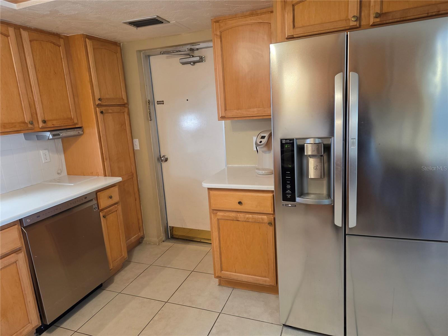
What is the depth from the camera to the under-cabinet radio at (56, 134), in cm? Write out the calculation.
Edges: (24, 138), (83, 131)
Real size across the line of sight: about 52.2 cm
Size in the image = sqrt((83 - 24)^2 + (138 - 131)^2) = 59 px
Focal length: about 300 px
Distance = focal length * real size / size in the image = 300 * 52.2 / 59 = 265.4 cm
